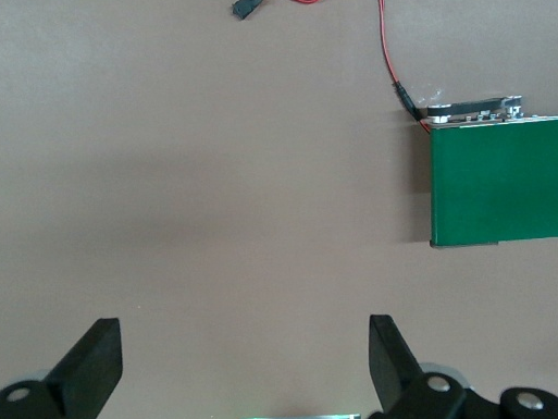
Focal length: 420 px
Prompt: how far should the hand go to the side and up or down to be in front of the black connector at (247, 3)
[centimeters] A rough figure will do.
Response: 2 cm to the left, 23 cm up.

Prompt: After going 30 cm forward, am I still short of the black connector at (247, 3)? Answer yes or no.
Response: Yes.

